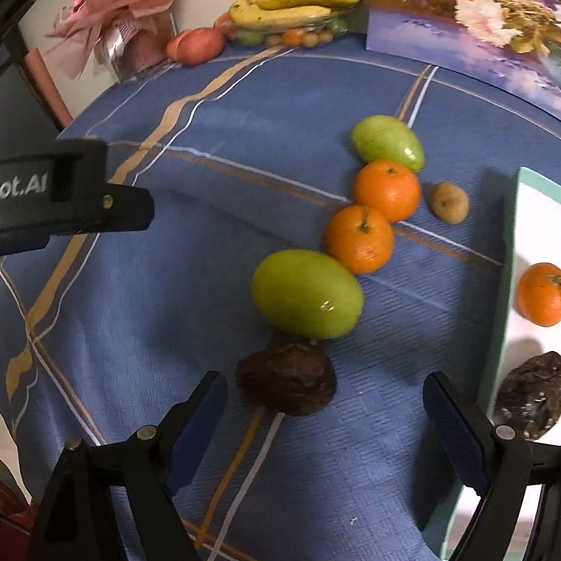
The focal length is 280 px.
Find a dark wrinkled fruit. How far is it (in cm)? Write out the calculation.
Location: (292, 378)
Opposite edges: (280, 343), (292, 415)
Apparent span = sqrt((292 - 280)^2 + (415 - 343)^2) = 73 px
Actual span: about 3.0 cm
Depth = focal length * actual span / apparent span = 280 * 3.0 / 73 = 11.5 cm
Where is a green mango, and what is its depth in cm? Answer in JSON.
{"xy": [379, 137], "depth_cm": 15.3}
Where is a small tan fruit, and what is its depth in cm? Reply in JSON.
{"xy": [450, 202], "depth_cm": 14.8}
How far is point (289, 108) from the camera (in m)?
0.211
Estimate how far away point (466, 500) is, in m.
0.102
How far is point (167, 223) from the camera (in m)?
0.172
